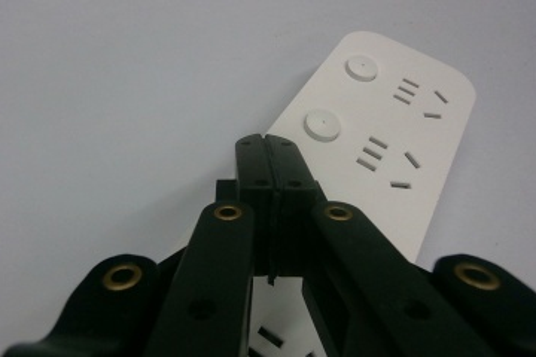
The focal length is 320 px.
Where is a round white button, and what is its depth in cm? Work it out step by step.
Position in the image: (322, 124)
Endpoints: (307, 118), (338, 133)
Size in the image = sqrt((338 - 307)**2 + (133 - 118)**2) = 34 px
Real size ~ 1.4 cm
Distance = focal length * real size / size in the image = 320 * 1.4 / 34 = 13.2 cm
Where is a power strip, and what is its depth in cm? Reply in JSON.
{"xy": [372, 121], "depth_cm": 13.7}
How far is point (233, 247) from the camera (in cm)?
6.6
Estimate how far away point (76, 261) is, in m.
0.13
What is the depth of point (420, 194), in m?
0.12
